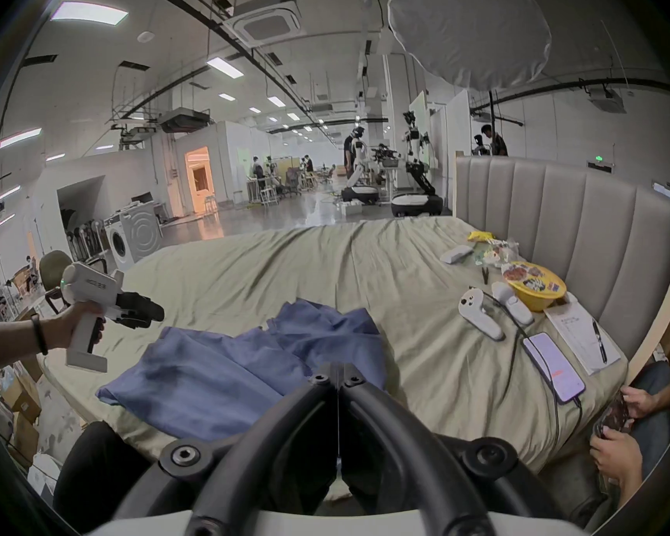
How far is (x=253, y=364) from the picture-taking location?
0.333m

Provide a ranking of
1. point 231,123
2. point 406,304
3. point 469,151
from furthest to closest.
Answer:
point 231,123 > point 469,151 > point 406,304

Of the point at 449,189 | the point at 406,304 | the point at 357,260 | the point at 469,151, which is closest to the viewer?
the point at 406,304

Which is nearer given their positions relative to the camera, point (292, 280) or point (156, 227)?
point (292, 280)

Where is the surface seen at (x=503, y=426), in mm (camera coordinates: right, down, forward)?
(232, 219, 191)

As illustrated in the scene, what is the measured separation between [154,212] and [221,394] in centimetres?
304.6

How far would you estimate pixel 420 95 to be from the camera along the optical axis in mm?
2907

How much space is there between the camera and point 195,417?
23.6cm

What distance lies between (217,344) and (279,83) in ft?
24.003

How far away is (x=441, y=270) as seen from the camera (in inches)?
23.47

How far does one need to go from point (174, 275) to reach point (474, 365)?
100.1 centimetres

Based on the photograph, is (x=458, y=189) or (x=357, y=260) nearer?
(x=357, y=260)

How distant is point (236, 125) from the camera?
5.877 metres

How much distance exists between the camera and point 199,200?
6293mm

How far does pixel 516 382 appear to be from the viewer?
9.63 inches

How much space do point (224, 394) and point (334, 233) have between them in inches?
32.69

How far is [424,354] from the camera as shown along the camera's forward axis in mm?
342

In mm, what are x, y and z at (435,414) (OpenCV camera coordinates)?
(139, 203, 242)

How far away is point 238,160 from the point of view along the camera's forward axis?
246.12 inches

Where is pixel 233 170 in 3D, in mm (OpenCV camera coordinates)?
(-3224, -3067, 6082)

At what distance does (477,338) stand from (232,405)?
1.445ft

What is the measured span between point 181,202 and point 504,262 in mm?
8442

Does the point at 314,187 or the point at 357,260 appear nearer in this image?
the point at 357,260
